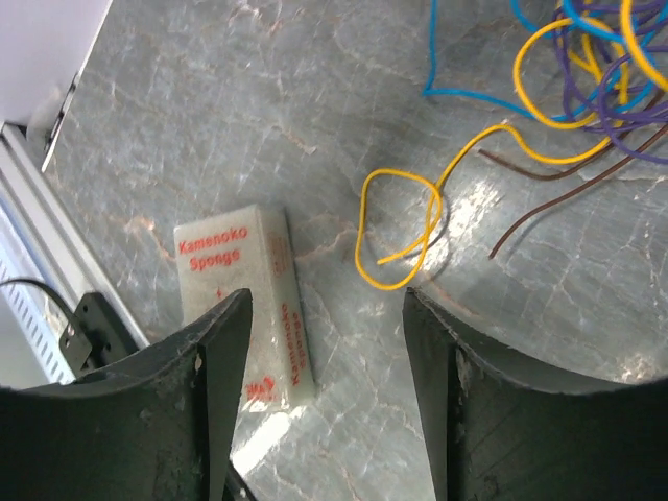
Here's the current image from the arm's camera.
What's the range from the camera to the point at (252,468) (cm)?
Approximately 25.7 centimetres
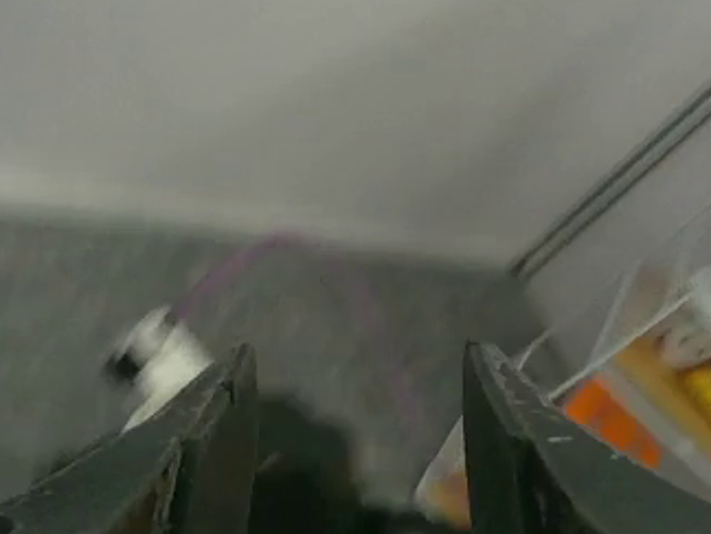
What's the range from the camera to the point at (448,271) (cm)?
Approximately 106.5 centimetres
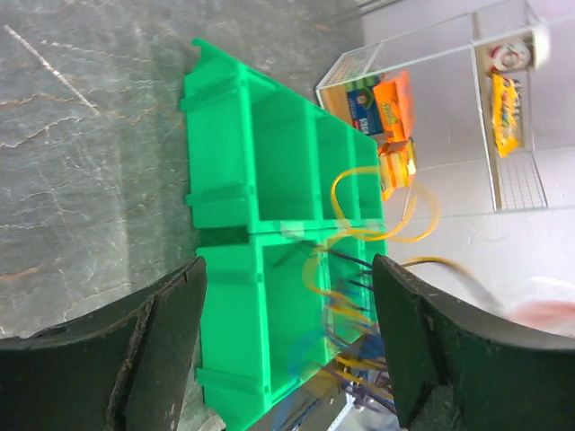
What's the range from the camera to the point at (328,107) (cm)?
Approximately 60.5 centimetres
